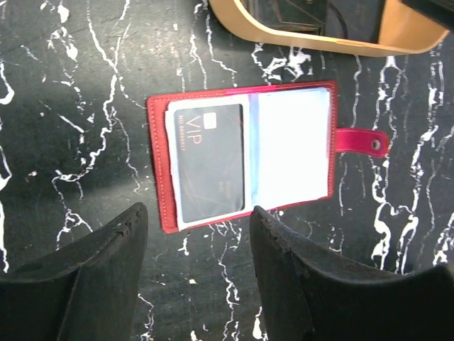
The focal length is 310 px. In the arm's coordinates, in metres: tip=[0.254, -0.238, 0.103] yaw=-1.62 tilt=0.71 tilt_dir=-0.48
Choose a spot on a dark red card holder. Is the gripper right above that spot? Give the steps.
Dark red card holder: at (363, 141)
Going straight down, the gripper lands at: (161, 172)
Gap right in the picture ~ 0.168 m
Gap up in the picture ~ 0.018 m
Picture right, in the arm's axes = (cos(yaw), sin(yaw)) = (cos(-1.62), sin(-1.62)) = (-0.049, -0.999)
Picture up, in the arm's axes = (-sin(yaw), cos(yaw)) = (0.999, -0.049)
Move = gap right * picture right + gap up * picture up = 0.168 * (-0.049, -0.999) + 0.018 * (0.999, -0.049) = (0.010, -0.169) m
New position = tip + move = (0.254, -0.238) + (0.010, -0.169) = (0.264, -0.407) m
Distance to move = sqrt(0.010**2 + (-0.169)**2) = 0.169 m
Lined up (within 0.02 m)? 0.169 >= 0.02, so no
